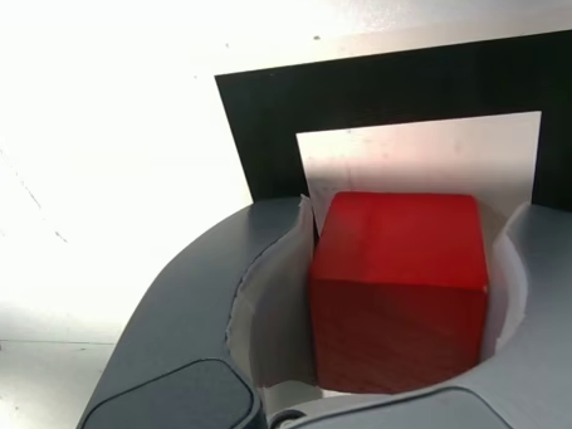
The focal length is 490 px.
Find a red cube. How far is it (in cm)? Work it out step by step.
Pixel: (399, 281)
Edge pixels: (309, 292), (485, 292)
Span in the image = 485 − 309 = 176 px
Physical span ≈ 3.9 cm
Depth = focal length × physical span / span in the image = 490 × 3.9 / 176 = 10.9 cm
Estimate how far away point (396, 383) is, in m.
0.121
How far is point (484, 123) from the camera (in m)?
0.122
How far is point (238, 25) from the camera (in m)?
0.117
